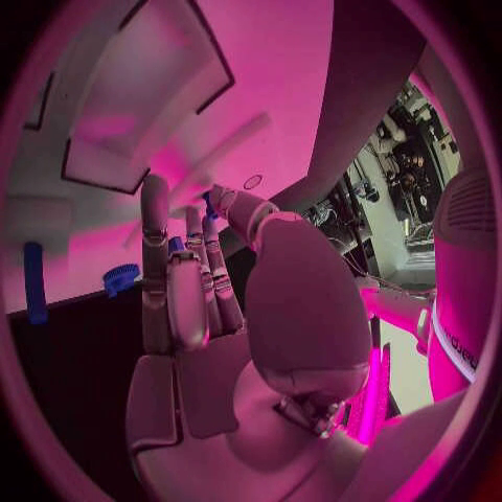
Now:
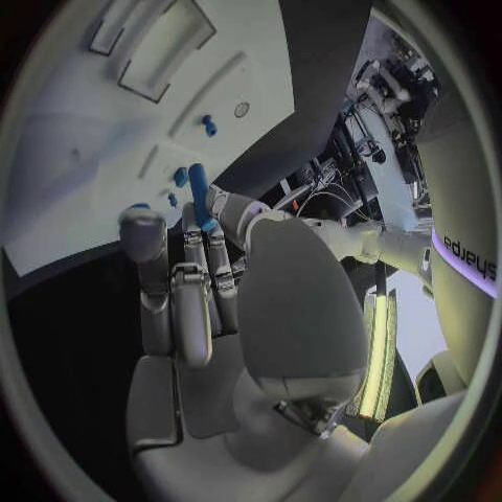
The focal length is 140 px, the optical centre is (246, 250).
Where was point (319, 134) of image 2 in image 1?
[324, 188]
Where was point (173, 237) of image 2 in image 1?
hidden
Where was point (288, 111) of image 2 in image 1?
[300, 175]
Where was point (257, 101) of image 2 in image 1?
[272, 171]
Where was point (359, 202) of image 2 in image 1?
[354, 243]
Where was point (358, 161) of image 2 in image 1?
[358, 212]
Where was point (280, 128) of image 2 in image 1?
[289, 190]
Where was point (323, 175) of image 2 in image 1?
[319, 215]
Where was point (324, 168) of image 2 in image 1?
[321, 209]
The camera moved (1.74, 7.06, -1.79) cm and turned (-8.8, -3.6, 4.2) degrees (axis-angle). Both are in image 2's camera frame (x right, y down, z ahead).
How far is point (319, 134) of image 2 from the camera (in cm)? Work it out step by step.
Match in image 1: (324, 188)
Lens distortion: too large to triangulate
Estimated depth ≈ 35.8 cm
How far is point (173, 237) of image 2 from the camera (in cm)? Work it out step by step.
Match in image 1: hidden, so can't triangulate
Estimated depth ≈ 44.2 cm
